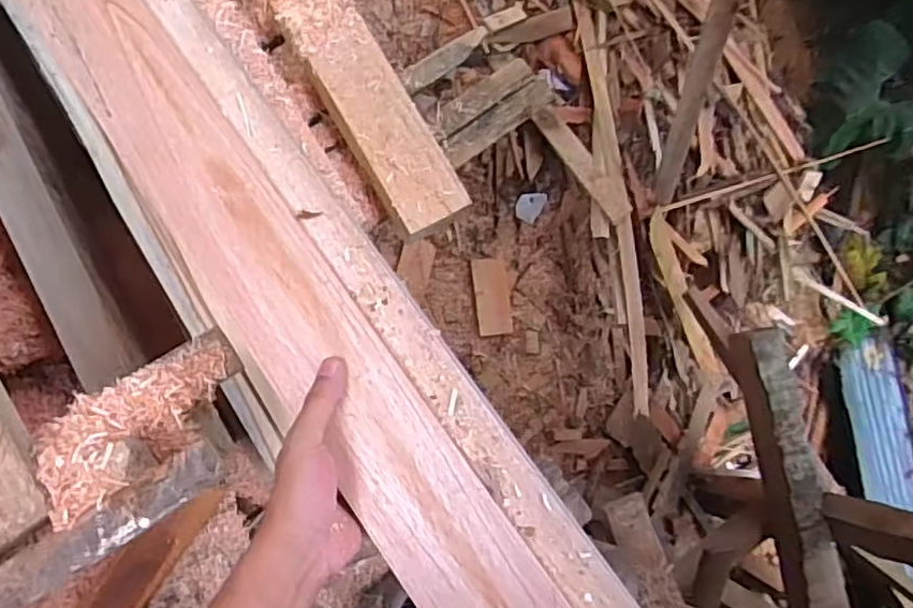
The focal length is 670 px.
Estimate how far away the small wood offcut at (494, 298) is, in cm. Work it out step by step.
Edge pixels: (488, 258), (497, 336)
Physical size ≈ 21.3 cm
Apparent size = √((497 − 488)² + (336 − 258)²) = 79 px
Depth = focal length × physical size / apparent size = 670 × 21.3 / 79 = 180.6 cm
